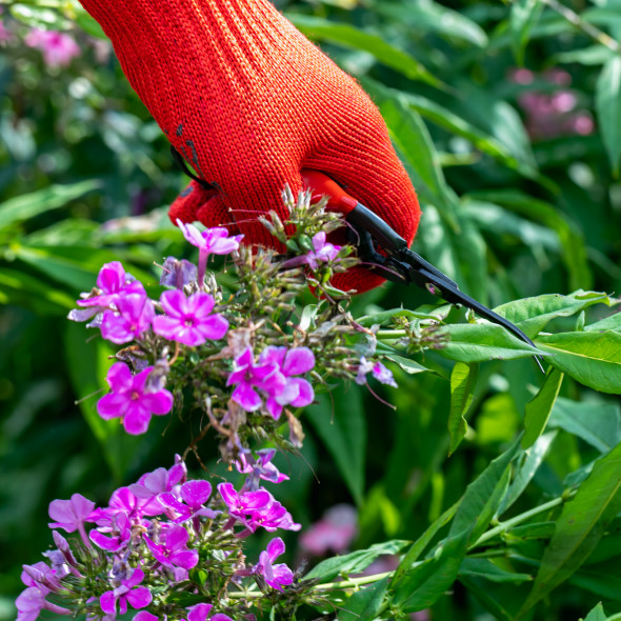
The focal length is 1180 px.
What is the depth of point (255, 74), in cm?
49.0
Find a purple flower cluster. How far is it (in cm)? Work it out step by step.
Location: (155, 548)
Endpoints: (22, 577), (289, 517)
Apparent size = sqrt((289 - 22)^2 + (577 - 517)^2) = 274 px
True size: about 10.6 cm
Distance = focal length * true size / apparent size = 1180 * 10.6 / 274 = 45.6 cm
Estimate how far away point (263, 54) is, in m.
0.496
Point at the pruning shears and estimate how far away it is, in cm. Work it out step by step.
Location: (396, 252)
Endpoints: (303, 179), (542, 367)
Apparent size = sqrt((542 - 303)^2 + (367 - 179)^2) = 304 px
True size: about 12.7 cm
Distance = focal length * true size / apparent size = 1180 * 12.7 / 304 = 49.3 cm
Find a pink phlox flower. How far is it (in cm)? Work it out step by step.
Location: (133, 399)
Endpoints: (107, 383), (166, 414)
Apparent size = sqrt((166 - 107)^2 + (414 - 383)^2) = 67 px
True size: about 2.3 cm
Distance = focal length * true size / apparent size = 1180 * 2.3 / 67 = 40.5 cm
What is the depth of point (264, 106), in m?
0.486
